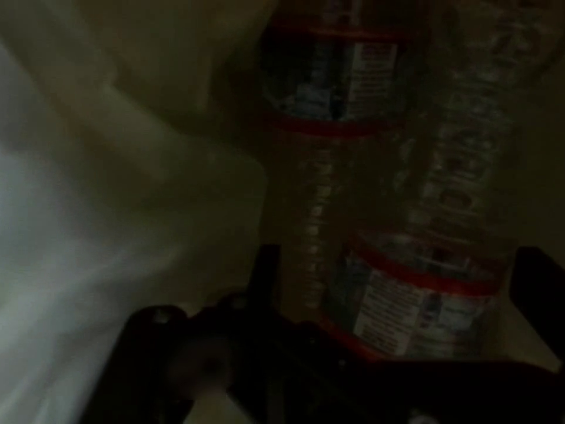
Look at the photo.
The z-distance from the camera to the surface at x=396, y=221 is 152mm.
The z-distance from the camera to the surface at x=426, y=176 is 152mm.
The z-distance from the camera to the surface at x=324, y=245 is 161mm.
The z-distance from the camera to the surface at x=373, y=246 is 150mm.
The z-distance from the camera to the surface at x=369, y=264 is 150mm.
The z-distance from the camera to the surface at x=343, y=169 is 155mm.
